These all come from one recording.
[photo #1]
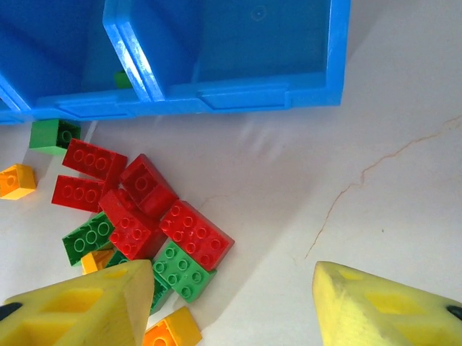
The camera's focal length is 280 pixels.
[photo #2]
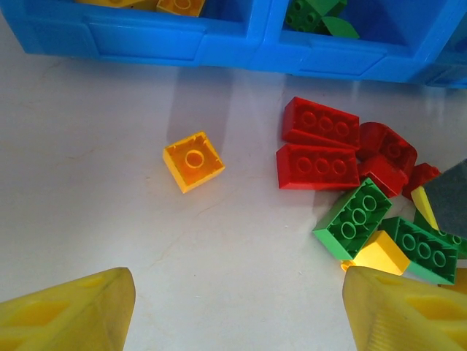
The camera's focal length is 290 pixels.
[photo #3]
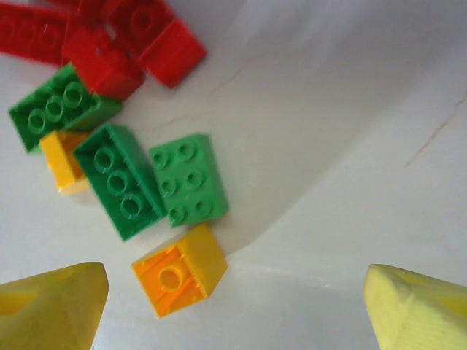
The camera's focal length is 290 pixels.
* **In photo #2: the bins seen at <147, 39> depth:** 18 cm
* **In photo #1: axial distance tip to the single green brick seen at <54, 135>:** 22 cm
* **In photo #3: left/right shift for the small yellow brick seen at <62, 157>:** left: 10 cm
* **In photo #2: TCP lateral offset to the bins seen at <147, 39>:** left: 6 cm
